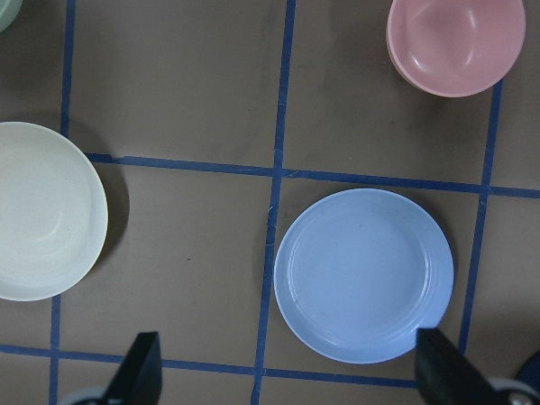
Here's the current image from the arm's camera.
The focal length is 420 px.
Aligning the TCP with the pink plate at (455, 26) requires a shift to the right.
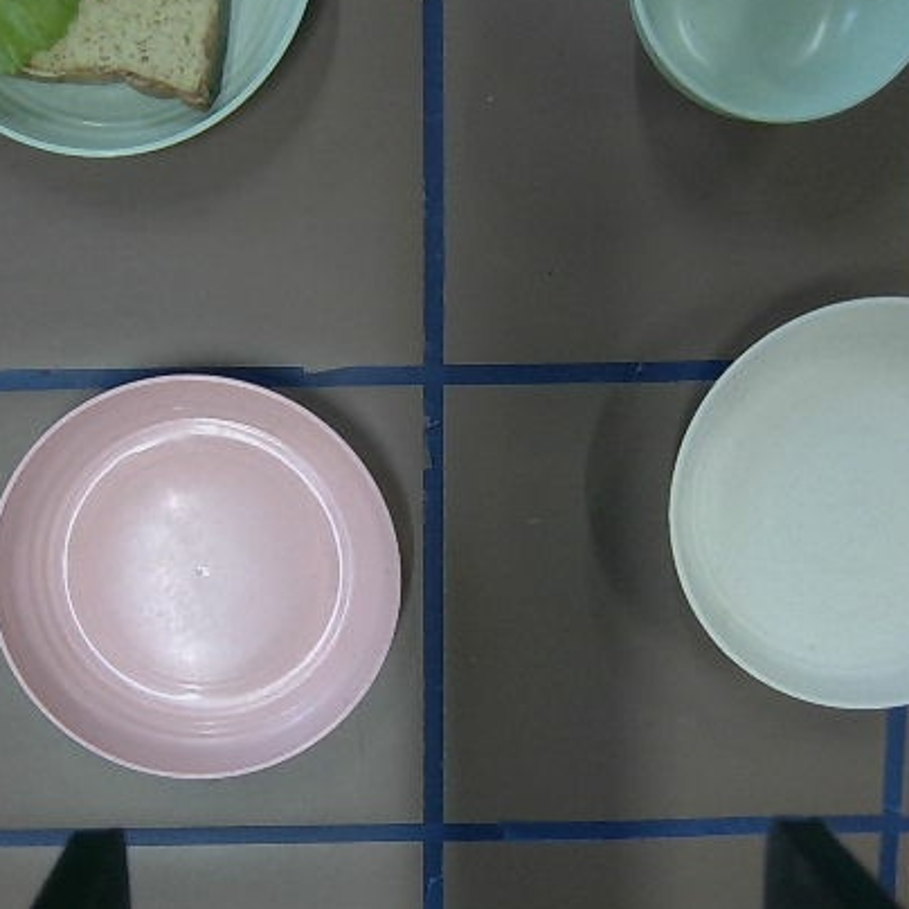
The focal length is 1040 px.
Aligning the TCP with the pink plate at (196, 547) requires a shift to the left.
